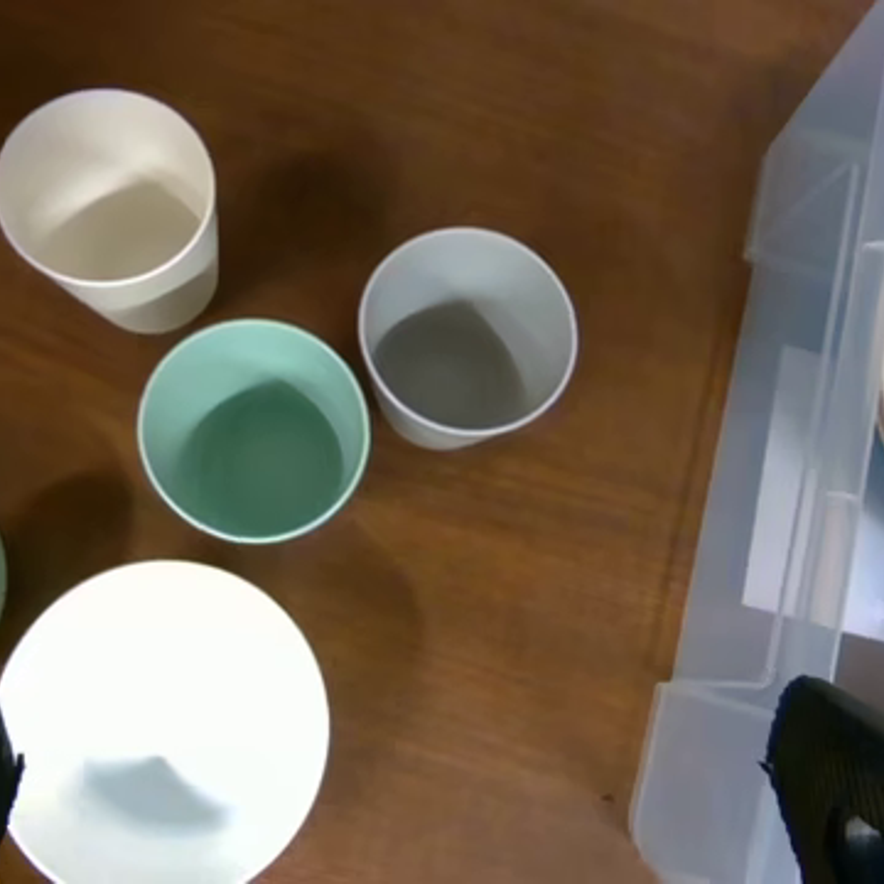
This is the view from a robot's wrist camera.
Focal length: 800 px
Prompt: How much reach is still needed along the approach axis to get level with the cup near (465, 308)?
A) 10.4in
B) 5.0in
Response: A) 10.4in

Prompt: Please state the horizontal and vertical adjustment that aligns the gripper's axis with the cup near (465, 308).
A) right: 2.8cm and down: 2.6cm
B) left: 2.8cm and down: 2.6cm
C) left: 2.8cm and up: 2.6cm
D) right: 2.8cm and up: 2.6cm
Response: A) right: 2.8cm and down: 2.6cm

